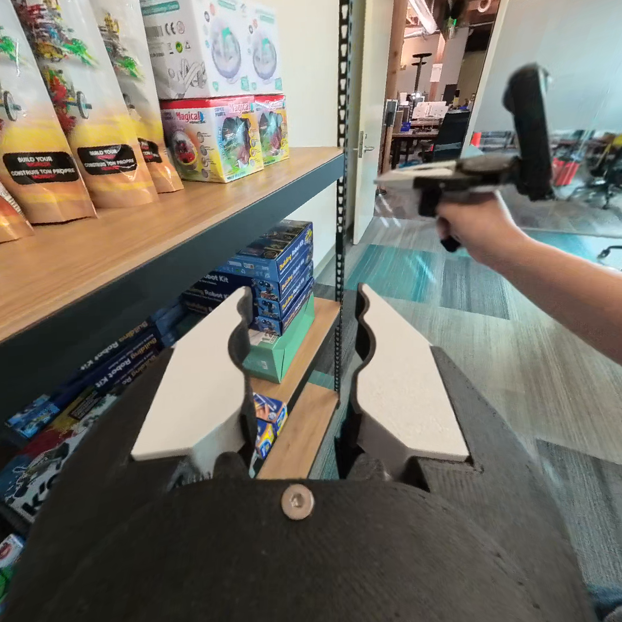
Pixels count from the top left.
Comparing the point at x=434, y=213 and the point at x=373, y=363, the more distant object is the point at x=434, y=213.
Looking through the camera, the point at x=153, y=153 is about 44.0 centimetres away.
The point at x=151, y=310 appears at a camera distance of 28.8 centimetres.
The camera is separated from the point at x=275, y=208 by 47.1 centimetres.
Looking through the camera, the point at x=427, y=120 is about 424.9 centimetres away.
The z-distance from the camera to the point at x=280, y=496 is 5.1 centimetres.
